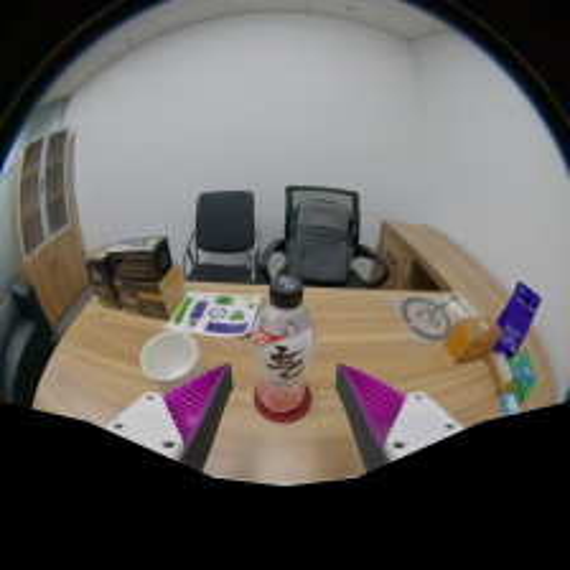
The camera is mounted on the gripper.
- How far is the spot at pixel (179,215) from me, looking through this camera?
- 60 in.
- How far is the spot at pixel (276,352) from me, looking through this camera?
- 8 in.
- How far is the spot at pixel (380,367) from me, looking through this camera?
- 14 in.
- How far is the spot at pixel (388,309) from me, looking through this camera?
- 20 in.
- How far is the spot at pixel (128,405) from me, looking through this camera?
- 10 in.
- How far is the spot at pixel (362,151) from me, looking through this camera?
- 50 in.
